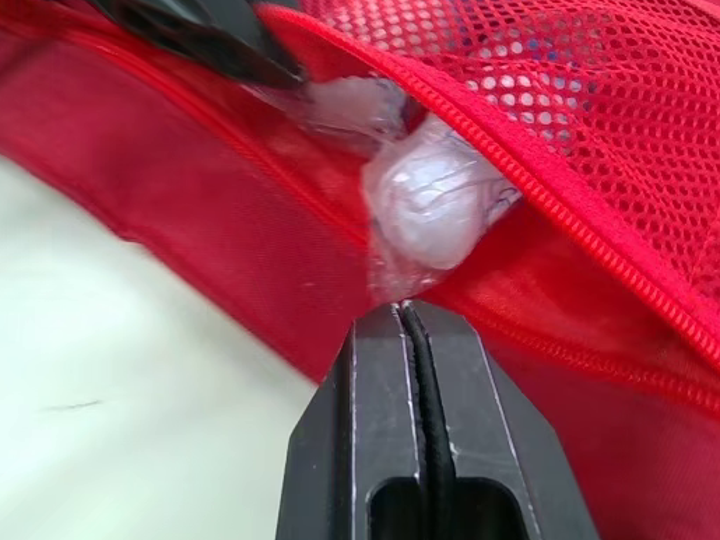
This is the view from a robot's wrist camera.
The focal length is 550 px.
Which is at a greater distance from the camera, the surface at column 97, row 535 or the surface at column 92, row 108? the surface at column 92, row 108
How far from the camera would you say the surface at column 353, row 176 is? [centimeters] 12.4 centimeters
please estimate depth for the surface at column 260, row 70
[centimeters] 11.8 centimeters
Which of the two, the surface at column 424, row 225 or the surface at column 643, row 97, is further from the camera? the surface at column 643, row 97
